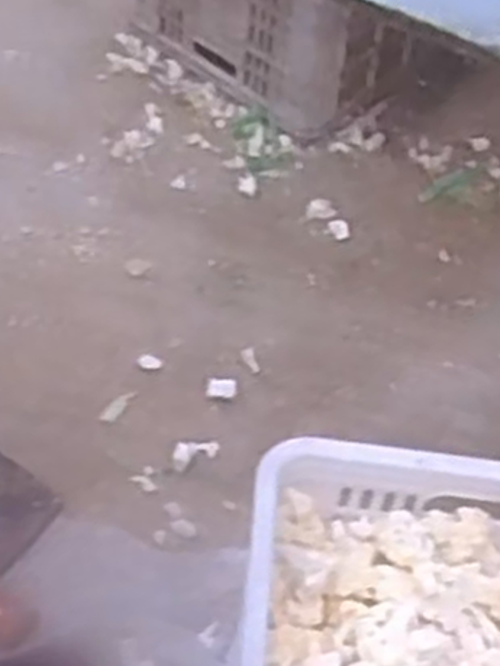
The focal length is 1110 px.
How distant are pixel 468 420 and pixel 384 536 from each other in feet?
1.338

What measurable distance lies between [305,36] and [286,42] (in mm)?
26

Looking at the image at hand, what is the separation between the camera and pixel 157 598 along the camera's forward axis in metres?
0.991

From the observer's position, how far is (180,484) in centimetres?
112.8

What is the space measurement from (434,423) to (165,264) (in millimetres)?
371

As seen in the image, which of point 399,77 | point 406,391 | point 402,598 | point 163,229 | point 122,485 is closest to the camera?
point 402,598

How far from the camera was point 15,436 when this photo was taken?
3.754ft

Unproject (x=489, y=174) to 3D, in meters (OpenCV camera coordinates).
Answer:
(0.319, -0.211, 1.499)

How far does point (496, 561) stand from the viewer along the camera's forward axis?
0.846 metres

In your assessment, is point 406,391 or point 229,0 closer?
point 406,391

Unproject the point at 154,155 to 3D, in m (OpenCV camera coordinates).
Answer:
(-0.126, -0.233, 1.479)

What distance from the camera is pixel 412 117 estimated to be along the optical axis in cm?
155.2

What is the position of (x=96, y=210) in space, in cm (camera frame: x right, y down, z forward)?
(-19.2, -15.2, 140.0)

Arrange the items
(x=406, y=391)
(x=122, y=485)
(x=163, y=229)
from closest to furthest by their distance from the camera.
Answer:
(x=122, y=485), (x=406, y=391), (x=163, y=229)

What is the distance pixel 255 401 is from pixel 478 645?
1.552 feet

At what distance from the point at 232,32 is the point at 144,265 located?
0.379 m

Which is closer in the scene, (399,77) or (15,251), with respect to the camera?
(15,251)

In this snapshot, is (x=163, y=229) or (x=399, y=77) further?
(x=399, y=77)

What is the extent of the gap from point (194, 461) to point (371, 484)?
1.145 feet

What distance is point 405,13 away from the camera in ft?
4.048

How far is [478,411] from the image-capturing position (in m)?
1.226

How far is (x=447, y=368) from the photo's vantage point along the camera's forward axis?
4.171 ft

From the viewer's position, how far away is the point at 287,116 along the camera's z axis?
4.945ft
